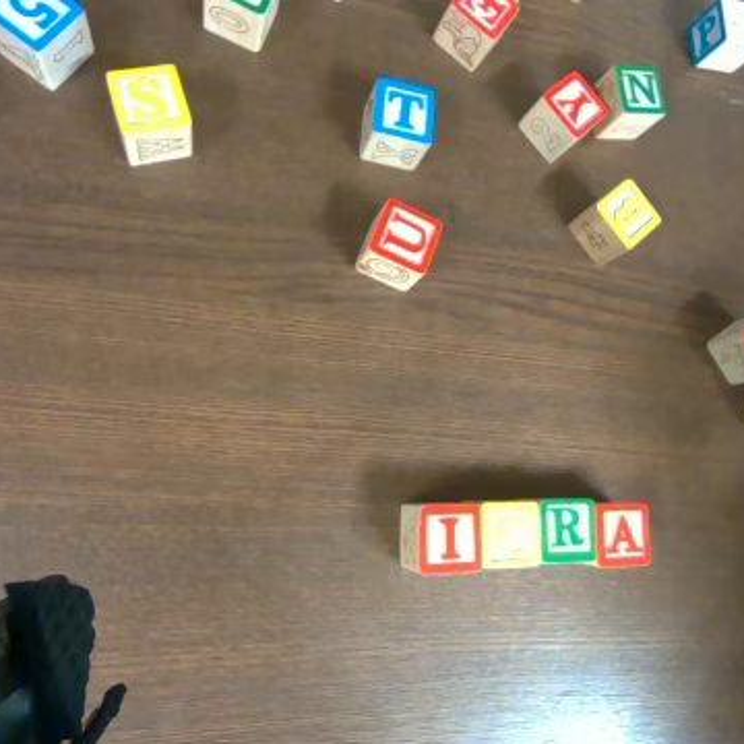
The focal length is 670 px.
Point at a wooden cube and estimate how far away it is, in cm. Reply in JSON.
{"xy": [147, 96], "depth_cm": 29.4}
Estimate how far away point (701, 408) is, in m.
0.395
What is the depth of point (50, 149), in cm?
30.7
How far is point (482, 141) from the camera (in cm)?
37.9
